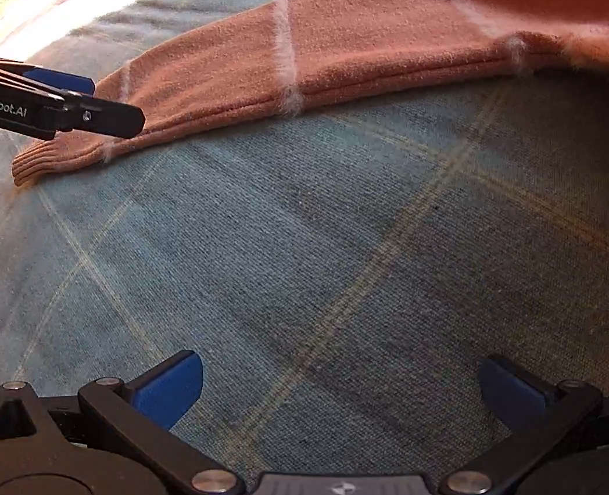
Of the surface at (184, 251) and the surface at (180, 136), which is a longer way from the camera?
surface at (180, 136)
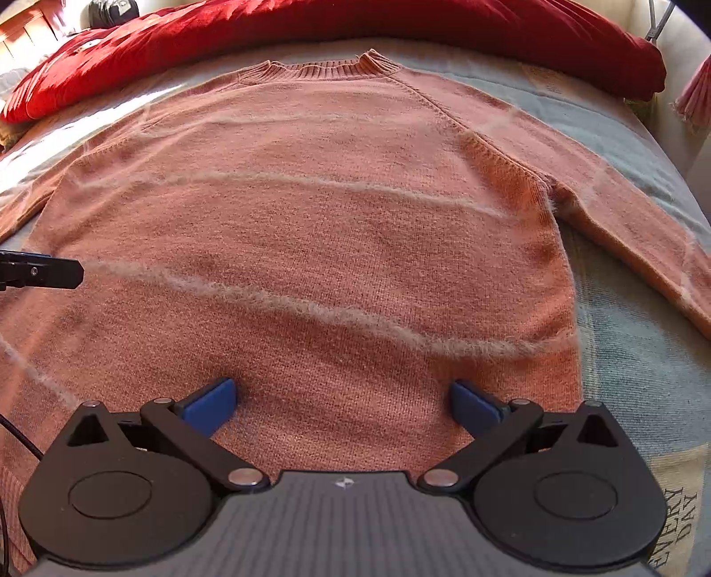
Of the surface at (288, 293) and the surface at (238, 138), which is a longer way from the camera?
surface at (238, 138)
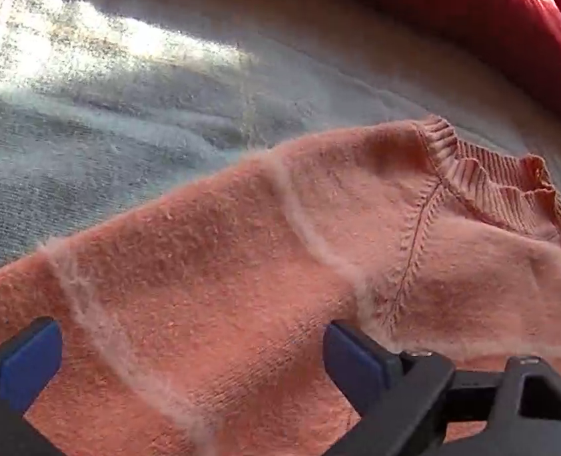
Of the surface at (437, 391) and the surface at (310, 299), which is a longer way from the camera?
surface at (310, 299)
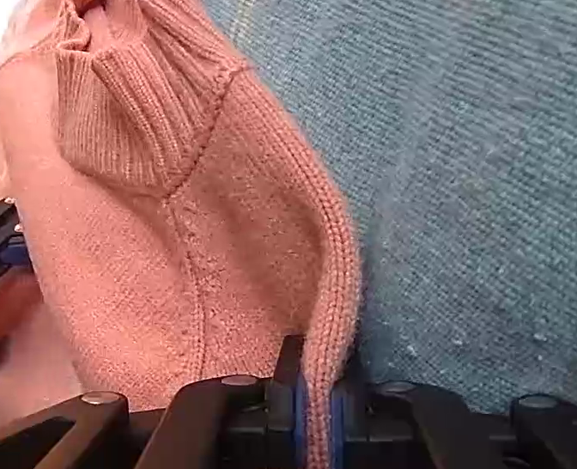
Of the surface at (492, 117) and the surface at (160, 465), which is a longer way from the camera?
surface at (492, 117)
